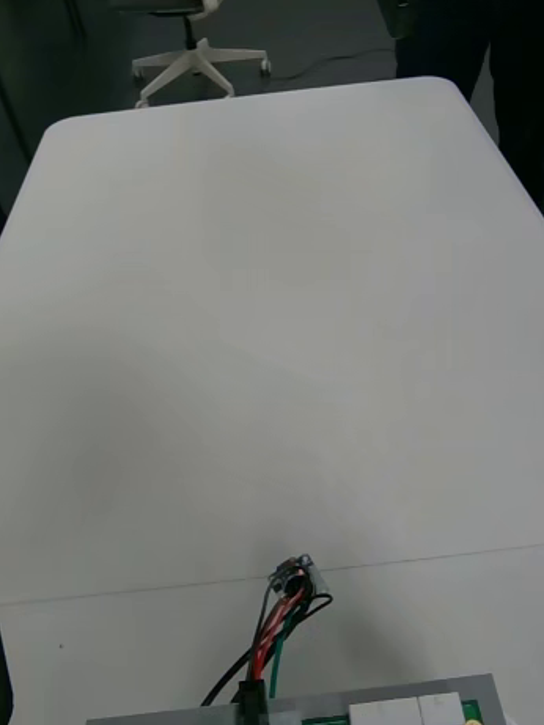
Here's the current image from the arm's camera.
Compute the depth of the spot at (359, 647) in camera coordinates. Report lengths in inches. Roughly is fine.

Approx. 18in

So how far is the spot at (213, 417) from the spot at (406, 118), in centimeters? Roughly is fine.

Approx. 66cm

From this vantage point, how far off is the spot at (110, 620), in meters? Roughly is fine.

Approx. 0.49m

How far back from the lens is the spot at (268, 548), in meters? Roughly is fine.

Approx. 0.52m

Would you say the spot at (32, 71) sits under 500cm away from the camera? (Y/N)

Y

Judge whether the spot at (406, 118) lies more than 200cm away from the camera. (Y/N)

N

